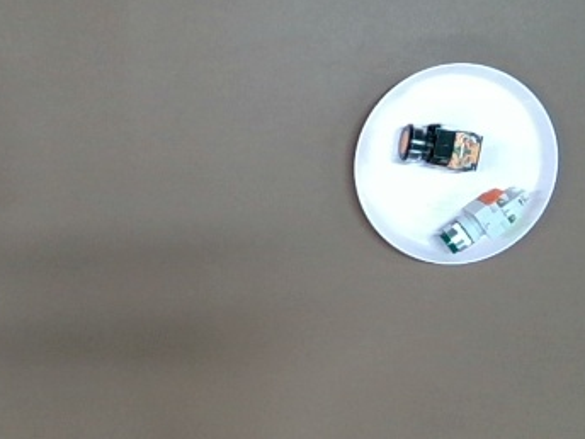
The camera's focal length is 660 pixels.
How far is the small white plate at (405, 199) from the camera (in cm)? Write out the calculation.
Actual span ~ 18.5 cm
Edges: (383, 236), (528, 91)
Span in the image = sqrt((528 - 383)**2 + (236 - 91)**2) = 205 px
Distance = focal length * actual span / span in the image = 660 * 18.5 / 205 = 59.6 cm
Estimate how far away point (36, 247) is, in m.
0.662
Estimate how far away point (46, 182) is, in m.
0.650
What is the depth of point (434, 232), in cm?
62.8
